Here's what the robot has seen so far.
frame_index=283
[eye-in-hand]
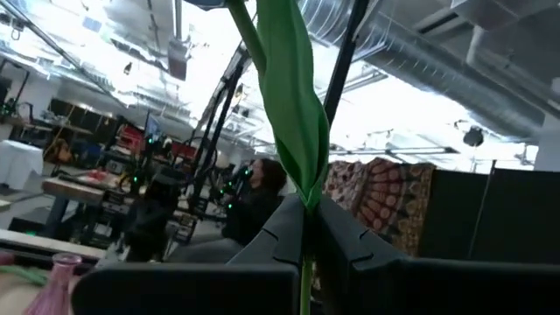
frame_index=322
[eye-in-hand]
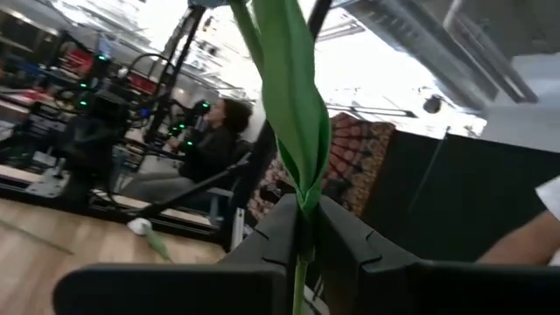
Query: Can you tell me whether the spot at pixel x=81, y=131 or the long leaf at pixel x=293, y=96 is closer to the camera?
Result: long leaf at pixel x=293, y=96
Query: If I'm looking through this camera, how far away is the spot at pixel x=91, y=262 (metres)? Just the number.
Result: 0.47
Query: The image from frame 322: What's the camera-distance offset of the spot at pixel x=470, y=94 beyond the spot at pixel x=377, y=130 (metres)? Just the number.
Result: 0.78
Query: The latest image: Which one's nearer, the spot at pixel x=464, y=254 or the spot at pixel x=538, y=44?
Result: spot at pixel x=464, y=254
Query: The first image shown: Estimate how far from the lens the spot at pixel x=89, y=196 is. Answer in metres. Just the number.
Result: 1.49
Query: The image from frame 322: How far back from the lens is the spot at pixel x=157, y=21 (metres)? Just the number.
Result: 4.68
